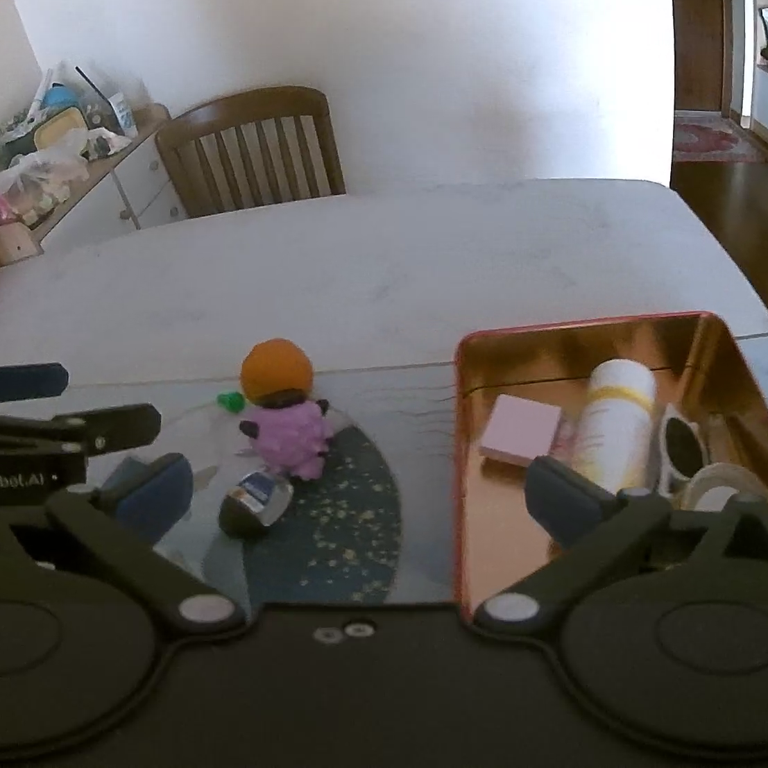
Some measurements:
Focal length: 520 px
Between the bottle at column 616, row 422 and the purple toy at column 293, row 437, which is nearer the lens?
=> The bottle
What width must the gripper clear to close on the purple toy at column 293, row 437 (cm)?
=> Approx. 5.0 centimetres
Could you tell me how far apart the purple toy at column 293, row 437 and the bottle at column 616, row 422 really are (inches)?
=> Approx. 7.5 inches
